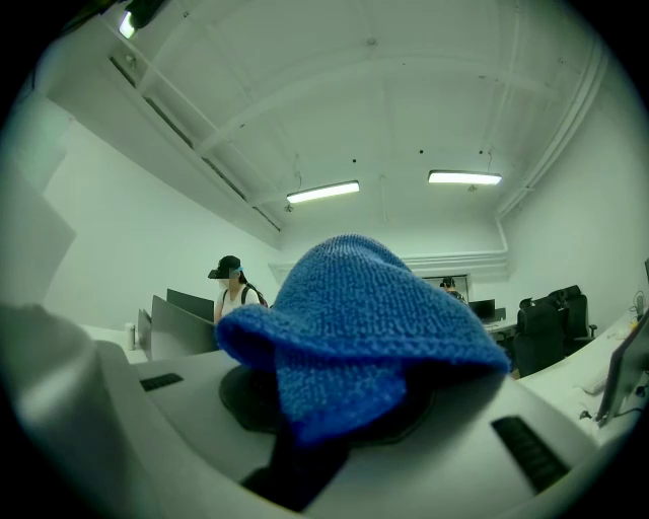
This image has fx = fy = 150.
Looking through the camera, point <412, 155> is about 2003 mm away.
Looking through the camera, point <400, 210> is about 3016 mm away.
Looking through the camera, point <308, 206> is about 3329 mm away.
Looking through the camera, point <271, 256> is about 3569 mm away.
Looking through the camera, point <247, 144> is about 2016 mm away.
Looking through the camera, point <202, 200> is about 2126 mm away.
